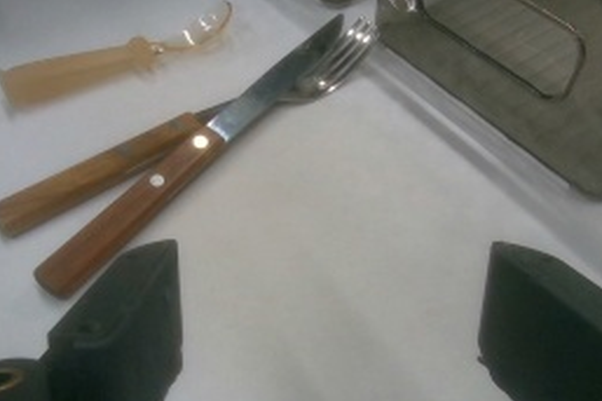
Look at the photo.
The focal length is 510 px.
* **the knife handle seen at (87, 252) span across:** 15 millimeters
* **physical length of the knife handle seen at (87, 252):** 98 millimeters
